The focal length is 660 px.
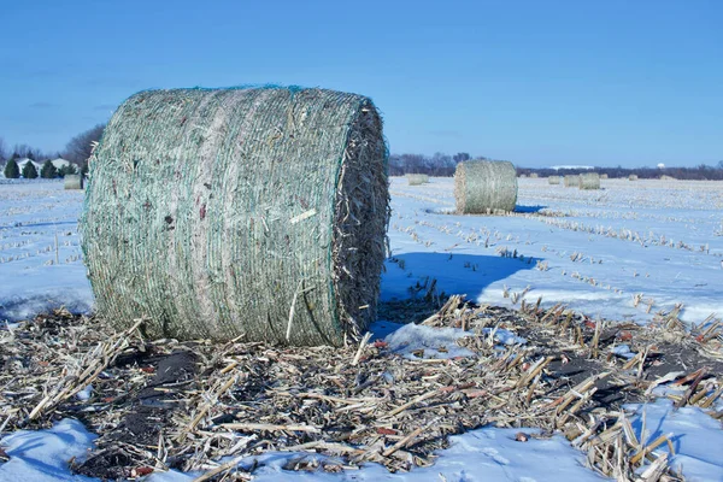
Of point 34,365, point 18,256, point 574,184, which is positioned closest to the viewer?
point 34,365

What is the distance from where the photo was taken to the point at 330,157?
4926 millimetres

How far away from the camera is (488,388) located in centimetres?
432

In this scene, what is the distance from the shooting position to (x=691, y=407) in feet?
13.5

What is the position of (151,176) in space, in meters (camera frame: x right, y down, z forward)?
(-1.64, -0.50, 5.13)

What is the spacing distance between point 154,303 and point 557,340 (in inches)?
132

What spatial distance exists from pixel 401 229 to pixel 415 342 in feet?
28.8

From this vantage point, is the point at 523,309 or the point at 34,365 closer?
the point at 34,365

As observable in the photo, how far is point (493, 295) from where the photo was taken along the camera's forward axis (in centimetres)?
725

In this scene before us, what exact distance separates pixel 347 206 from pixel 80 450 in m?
2.58

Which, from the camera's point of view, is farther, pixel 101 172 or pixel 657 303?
pixel 657 303

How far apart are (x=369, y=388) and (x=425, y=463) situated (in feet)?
3.61

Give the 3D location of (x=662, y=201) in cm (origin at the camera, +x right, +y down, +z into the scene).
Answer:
(1172, -153, 2564)

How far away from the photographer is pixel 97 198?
5.27 metres

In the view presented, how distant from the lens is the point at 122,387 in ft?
14.4

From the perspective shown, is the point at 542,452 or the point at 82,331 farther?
the point at 82,331

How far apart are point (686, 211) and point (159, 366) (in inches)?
792

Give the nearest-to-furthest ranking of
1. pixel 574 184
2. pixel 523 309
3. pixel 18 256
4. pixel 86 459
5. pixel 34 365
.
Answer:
pixel 86 459, pixel 34 365, pixel 523 309, pixel 18 256, pixel 574 184

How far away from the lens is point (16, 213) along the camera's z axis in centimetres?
1836

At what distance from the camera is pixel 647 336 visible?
18.6 feet

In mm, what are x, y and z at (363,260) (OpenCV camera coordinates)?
(16, 181, 5980)

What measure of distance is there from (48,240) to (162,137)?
25.5 feet

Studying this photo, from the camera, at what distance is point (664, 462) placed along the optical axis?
3.09 m
